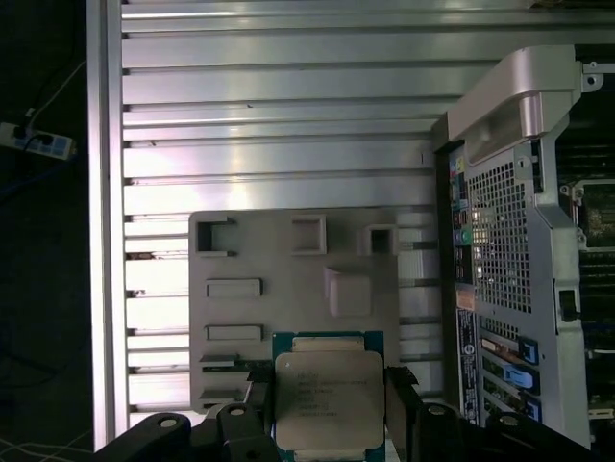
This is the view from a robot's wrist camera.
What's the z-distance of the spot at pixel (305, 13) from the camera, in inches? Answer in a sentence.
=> From the lens, the spot at pixel (305, 13) is about 16.3 inches away.
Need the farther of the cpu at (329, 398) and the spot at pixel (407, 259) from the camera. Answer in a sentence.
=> Of the cpu at (329, 398) and the spot at pixel (407, 259), the camera is farther from the spot at pixel (407, 259).
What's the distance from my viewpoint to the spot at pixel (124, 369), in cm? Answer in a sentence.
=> The camera is separated from the spot at pixel (124, 369) by 39.6 centimetres.
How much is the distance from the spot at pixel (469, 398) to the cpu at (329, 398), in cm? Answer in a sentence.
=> A straight line from the spot at pixel (469, 398) to the cpu at (329, 398) would be 30.7 centimetres long.
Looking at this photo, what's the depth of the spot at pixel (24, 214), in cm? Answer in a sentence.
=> The distance between the lens and the spot at pixel (24, 214) is 119.0 centimetres.
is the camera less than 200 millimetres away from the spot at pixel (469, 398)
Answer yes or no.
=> No
